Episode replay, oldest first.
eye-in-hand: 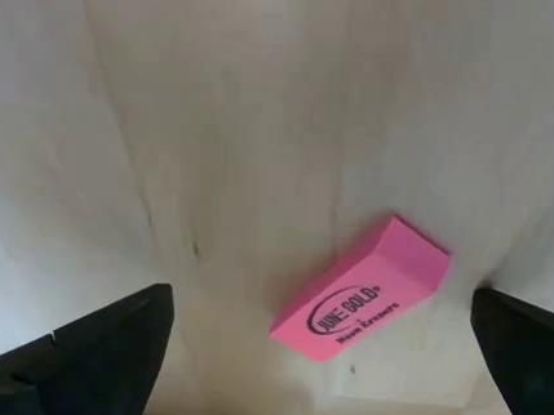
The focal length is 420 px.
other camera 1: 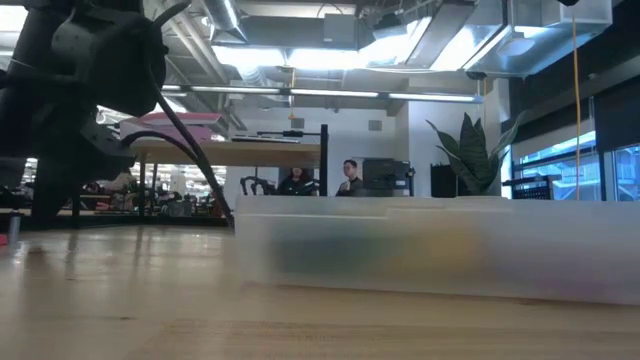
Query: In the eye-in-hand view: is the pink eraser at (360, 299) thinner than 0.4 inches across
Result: No.
